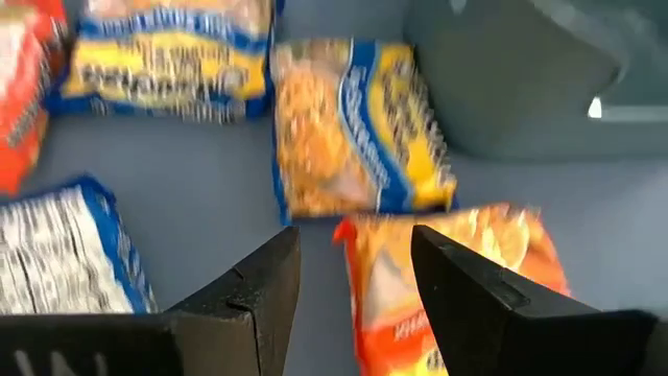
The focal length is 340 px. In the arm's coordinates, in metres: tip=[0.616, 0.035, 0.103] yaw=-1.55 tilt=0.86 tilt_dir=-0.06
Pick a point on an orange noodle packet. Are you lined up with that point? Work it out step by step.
Orange noodle packet: pixel (392, 295)
Where the gripper would land if lowered straight down: (336, 295)
Gap right in the picture ≈ 0.024 m
Gap up in the picture ≈ -0.004 m
Picture right, in the arm's axes = (cos(yaw), sin(yaw)) = (cos(-1.55), sin(-1.55)) = (0.021, -1.000)
Picture up, in the arm's axes = (-sin(yaw), cos(yaw)) = (1.000, 0.021)
Move = gap right · picture right + gap up · picture up = 0.024 · (0.021, -1.000) + (-0.004) · (1.000, 0.021) = (-0.003, -0.024) m
Target = tip + move = (0.616, 0.035) + (-0.003, -0.024) = (0.613, 0.011) m
Length of the move = √((-0.003)² + (-0.024)²) = 0.024 m
Lined up (within 0.02 m)? 0.024 ≥ 0.02, so no
